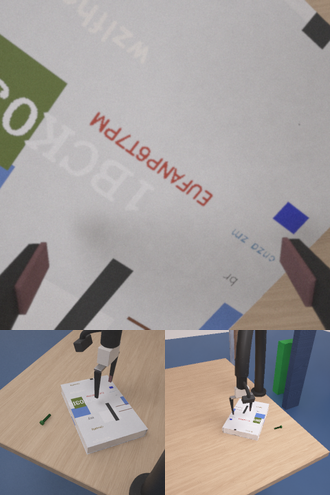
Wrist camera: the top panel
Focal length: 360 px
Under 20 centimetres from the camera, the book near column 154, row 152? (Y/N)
Y.
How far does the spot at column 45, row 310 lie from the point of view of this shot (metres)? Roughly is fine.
0.16
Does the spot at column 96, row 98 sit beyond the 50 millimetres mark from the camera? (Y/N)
Y.
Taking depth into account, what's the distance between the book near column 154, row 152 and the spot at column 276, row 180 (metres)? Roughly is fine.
0.05
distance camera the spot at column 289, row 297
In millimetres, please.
197
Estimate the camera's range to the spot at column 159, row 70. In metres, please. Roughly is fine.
0.13
